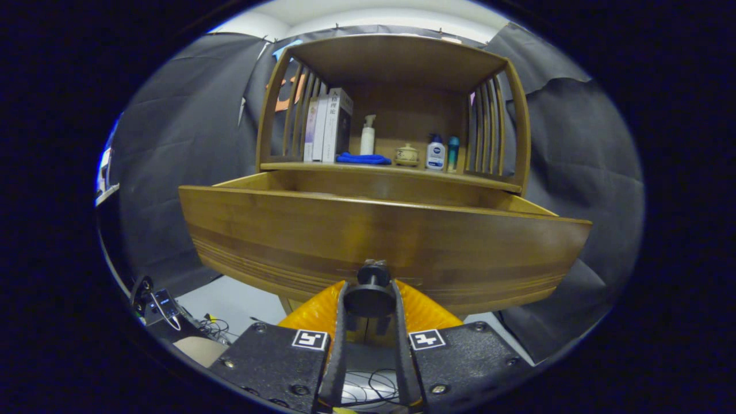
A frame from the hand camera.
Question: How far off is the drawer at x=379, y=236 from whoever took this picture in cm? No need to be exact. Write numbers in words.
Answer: thirteen centimetres

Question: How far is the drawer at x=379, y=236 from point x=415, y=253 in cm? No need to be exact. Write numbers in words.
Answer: three centimetres

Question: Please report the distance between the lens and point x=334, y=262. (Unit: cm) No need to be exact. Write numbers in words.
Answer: fourteen centimetres

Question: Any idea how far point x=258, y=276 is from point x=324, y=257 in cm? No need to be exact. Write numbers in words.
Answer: nine centimetres

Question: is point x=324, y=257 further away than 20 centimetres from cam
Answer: nope

